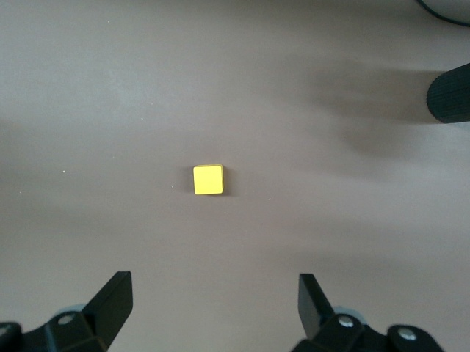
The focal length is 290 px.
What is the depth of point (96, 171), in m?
0.561
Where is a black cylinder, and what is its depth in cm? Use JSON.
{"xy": [448, 99], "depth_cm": 45.8}
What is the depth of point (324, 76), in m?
0.526
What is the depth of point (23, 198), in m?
0.572
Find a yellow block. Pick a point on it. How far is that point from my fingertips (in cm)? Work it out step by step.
Where the fingertips would meet: at (218, 280), depth ≈ 16.4 cm
Yellow block: at (208, 175), depth ≈ 50.4 cm
Forward = object depth − fingertip depth = 50.4 − 16.4 = 34.0 cm
Right of the fingertips ≈ -4.0 cm
Down from the fingertips ≈ -6.2 cm
Distance = √(forward² + right² + down²) = √(34.0² + (-4.0)² + (-6.2)²) = 34.8 cm
